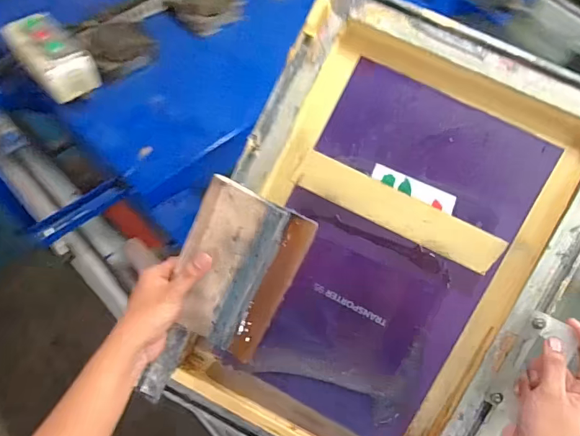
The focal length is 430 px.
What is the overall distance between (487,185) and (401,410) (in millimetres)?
292

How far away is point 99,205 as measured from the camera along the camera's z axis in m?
0.76

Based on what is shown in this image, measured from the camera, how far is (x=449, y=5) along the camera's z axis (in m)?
1.04

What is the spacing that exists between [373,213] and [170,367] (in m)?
0.32

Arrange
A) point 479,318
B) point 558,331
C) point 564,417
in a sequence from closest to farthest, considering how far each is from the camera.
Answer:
point 564,417 < point 558,331 < point 479,318

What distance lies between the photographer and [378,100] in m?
0.52

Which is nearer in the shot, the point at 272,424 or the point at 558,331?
the point at 558,331

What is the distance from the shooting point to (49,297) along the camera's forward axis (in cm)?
145.9

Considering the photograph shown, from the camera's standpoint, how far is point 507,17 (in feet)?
3.58

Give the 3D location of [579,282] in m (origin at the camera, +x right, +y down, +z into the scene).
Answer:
(0.586, 0.131, 0.837)

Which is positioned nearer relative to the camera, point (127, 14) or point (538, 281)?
point (538, 281)

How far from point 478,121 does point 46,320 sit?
1473mm

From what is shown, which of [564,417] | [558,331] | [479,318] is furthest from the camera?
[479,318]

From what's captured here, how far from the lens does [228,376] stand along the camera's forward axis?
0.55 metres

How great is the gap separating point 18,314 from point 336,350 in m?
1.33

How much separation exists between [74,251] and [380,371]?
0.58m

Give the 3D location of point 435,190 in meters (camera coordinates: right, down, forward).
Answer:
(0.175, -0.031, 0.508)

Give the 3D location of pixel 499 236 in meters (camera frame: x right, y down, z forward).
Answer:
(0.247, 0.022, 0.494)

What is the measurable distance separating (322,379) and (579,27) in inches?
49.74

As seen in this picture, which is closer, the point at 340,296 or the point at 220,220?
the point at 220,220

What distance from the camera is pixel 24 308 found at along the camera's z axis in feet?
4.72

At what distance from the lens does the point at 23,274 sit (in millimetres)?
1452

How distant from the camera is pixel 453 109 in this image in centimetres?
50.7
